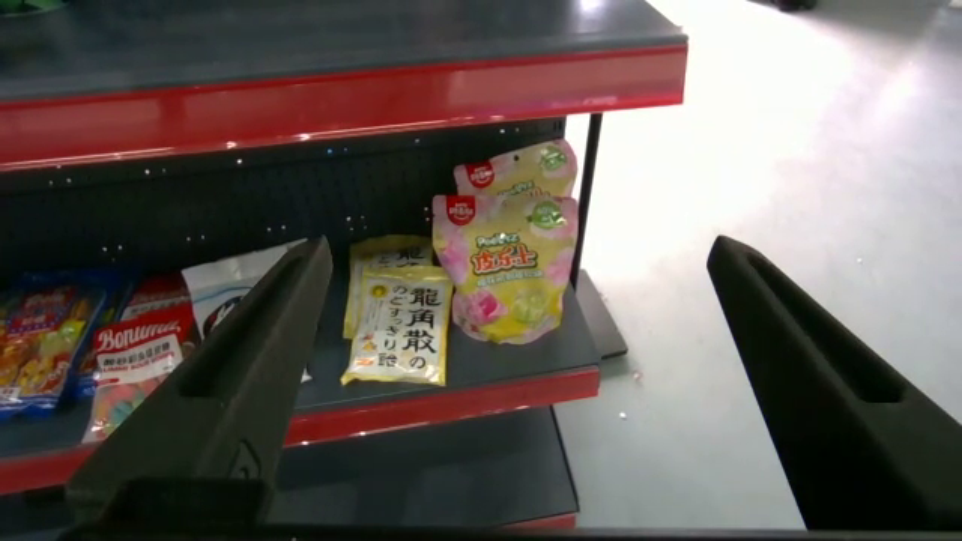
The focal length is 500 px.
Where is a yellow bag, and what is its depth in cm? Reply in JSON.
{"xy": [399, 344], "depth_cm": 64.0}
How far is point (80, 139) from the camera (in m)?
0.299
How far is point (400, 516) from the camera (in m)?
0.919
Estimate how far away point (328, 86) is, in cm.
30.6
